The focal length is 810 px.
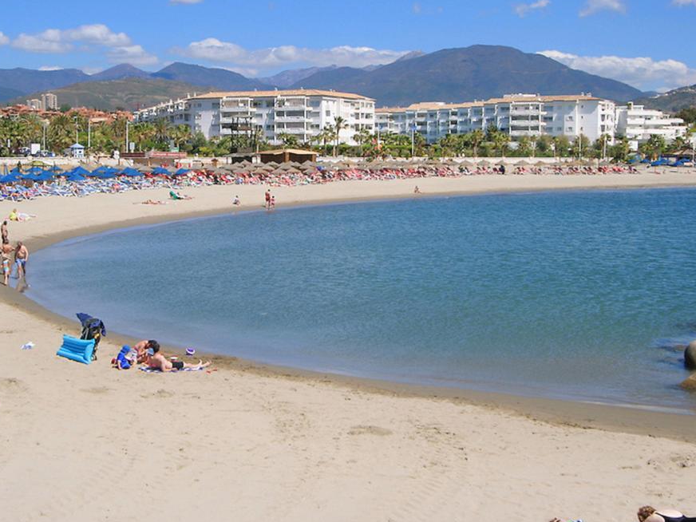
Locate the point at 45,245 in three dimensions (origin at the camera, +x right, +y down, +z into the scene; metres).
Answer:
(-11.91, -0.62, 32.19)

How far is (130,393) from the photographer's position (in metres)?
12.0

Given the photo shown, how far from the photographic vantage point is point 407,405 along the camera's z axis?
12.0 m

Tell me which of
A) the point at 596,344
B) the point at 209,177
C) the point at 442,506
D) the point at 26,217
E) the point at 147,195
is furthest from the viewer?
the point at 209,177

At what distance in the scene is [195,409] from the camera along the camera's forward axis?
11.2m

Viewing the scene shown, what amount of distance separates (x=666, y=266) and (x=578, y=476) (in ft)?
70.1

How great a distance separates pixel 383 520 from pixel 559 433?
13.0 ft

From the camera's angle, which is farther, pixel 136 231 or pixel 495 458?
pixel 136 231

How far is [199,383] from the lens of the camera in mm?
12793

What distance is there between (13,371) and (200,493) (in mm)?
6037

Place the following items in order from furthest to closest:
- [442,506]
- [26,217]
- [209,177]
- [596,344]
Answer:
[209,177], [26,217], [596,344], [442,506]

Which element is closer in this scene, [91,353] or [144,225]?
[91,353]

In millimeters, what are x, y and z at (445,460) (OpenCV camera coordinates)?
(1117, 2283, 9297)

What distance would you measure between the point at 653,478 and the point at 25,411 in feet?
25.5

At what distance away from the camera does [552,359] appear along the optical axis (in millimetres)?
15169

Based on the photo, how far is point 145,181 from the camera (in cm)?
5933

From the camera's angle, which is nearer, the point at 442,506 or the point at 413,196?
the point at 442,506

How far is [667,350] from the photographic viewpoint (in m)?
15.9

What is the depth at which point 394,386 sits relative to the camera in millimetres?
13284

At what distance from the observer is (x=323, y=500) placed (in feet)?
26.2

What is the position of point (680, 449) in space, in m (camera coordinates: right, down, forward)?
(4.08, 2.32, 9.95)

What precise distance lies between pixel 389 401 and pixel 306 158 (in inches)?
2612

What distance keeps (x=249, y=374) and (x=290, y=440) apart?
388 cm
